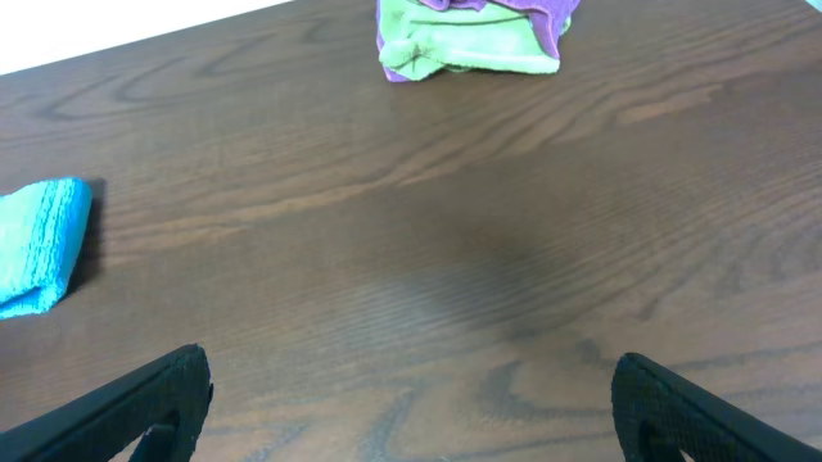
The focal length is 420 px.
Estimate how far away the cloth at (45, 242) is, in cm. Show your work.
Physical size ≈ 12.2 cm
Edge pixels: (45, 181), (45, 311)
Size in pixels = 311 − 181 = 130 px
Depth = focal length × physical size ÷ size in pixels = 420 × 12.2 ÷ 130 = 39.4 cm
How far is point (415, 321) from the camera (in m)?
0.329
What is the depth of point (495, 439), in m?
0.283
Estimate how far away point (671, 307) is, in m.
0.314
